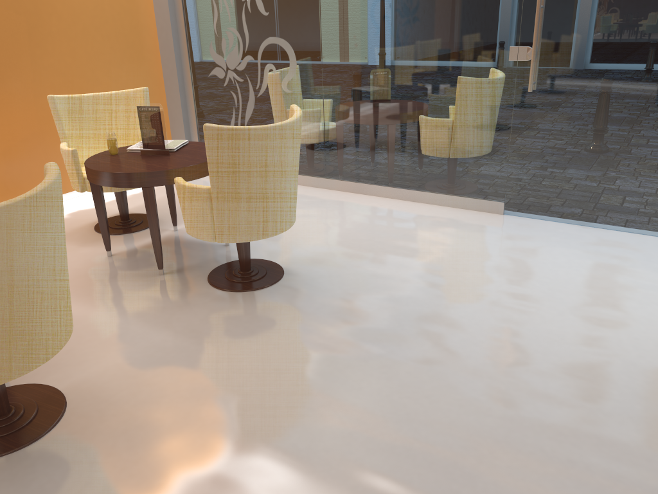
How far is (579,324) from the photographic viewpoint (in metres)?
2.91

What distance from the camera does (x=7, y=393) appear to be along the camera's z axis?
2.50m

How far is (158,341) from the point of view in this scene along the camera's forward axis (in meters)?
2.89

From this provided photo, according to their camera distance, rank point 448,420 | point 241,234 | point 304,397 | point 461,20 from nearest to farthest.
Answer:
point 448,420 < point 304,397 < point 241,234 < point 461,20

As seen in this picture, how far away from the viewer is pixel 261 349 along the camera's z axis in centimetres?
279

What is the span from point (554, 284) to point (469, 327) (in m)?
0.75

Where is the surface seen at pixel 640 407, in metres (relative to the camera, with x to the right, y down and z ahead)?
(1.26, 0.65, 2.30)

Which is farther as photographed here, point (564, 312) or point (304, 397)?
point (564, 312)

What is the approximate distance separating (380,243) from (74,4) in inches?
131

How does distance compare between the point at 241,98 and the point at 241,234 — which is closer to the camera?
the point at 241,234

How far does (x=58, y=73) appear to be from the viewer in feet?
15.7

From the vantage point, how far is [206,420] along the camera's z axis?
231cm

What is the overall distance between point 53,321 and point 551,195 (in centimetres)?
348

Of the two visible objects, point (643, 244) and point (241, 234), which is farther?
point (643, 244)

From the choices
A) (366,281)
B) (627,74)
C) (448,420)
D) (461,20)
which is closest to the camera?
(448,420)

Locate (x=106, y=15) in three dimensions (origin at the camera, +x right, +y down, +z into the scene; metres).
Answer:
(-1.99, -2.06, 5.09)

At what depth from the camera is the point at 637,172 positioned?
3.89 meters

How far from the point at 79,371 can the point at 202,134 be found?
12.0ft

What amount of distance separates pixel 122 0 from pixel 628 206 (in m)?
4.60

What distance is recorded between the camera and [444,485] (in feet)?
6.43

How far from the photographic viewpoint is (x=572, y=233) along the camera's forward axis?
4061 millimetres

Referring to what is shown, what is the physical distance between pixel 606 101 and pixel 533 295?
1.57 meters

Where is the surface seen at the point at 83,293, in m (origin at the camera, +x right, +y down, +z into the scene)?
(-1.47, 0.28, 3.42)
